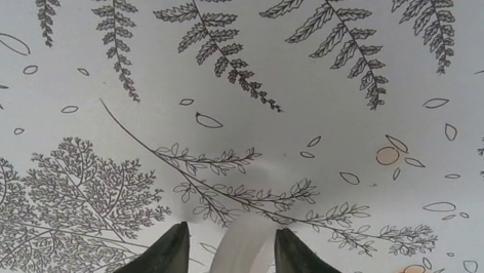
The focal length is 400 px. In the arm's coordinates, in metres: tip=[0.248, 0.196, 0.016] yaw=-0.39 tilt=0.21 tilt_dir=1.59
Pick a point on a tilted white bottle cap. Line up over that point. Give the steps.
Tilted white bottle cap: pixel (244, 256)
Going straight down, the gripper lands at: (231, 234)
Offset right in the picture ≈ 0.005 m
Offset up in the picture ≈ -0.004 m
Picture right, in the arm's axes = (cos(yaw), sin(yaw)) = (cos(-0.39), sin(-0.39)) = (0.925, -0.380)
Picture up, in the arm's axes = (-sin(yaw), cos(yaw)) = (0.380, 0.925)
Move = offset right * picture right + offset up * picture up = 0.005 * (0.925, -0.380) + (-0.004) * (0.380, 0.925) = (0.003, -0.006) m
Target = tip + move = (0.248, 0.196) + (0.003, -0.006) = (0.251, 0.190) m
Length of the move = sqrt(0.003^2 + (-0.006)^2) = 0.007 m
Lined up before the move (within 0.02 m)? 0.007 < 0.02, so yes
